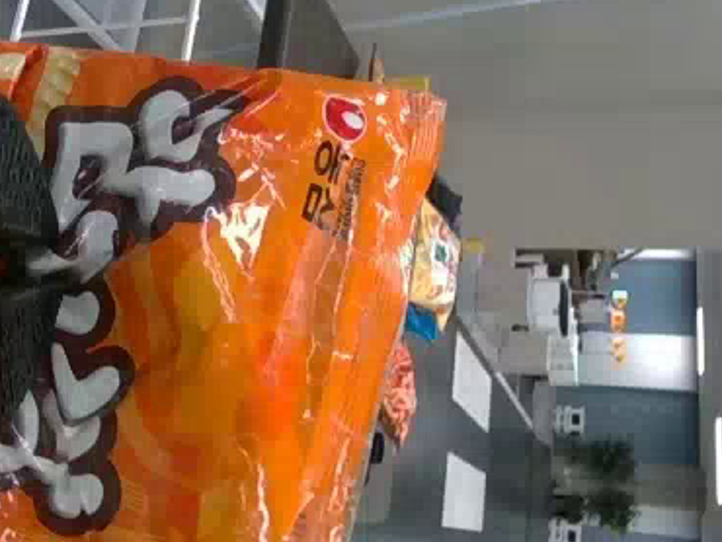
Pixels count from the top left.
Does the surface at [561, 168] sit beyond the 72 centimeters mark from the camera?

yes

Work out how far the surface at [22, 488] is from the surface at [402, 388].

126.3 centimeters

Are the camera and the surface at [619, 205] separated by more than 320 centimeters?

no

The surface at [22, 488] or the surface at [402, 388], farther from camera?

the surface at [402, 388]

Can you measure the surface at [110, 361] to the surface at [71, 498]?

3.0 centimeters

